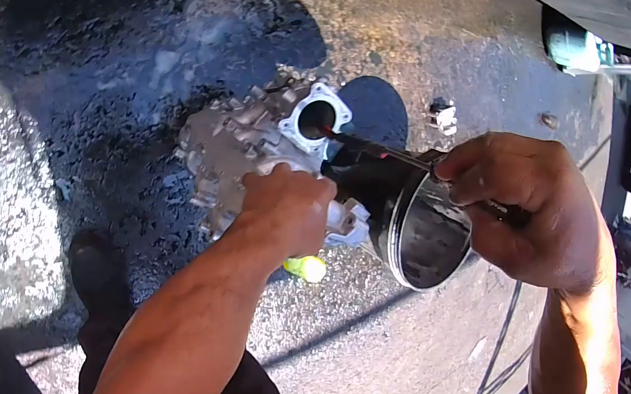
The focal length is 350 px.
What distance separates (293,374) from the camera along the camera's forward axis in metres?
1.131

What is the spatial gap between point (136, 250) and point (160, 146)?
250mm

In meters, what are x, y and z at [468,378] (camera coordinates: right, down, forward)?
(1.208, 1.255, 2.169)

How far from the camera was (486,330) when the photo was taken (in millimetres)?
1988

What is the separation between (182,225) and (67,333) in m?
0.417

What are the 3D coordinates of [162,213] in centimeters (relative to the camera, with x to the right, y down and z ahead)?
(-34.1, 3.0, 73.2)

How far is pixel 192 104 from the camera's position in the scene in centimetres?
71.4

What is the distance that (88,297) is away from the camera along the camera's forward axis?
67.4 cm

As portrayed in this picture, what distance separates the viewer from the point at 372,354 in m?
1.350

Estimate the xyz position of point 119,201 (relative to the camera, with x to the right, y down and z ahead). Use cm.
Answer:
(-41.9, -0.2, 67.4)

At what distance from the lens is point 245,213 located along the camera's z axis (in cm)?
32.2

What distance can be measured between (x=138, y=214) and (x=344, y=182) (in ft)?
1.639

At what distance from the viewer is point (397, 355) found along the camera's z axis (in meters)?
1.446

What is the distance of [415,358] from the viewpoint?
1563 mm

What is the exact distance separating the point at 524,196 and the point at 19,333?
0.996m

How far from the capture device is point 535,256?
174mm
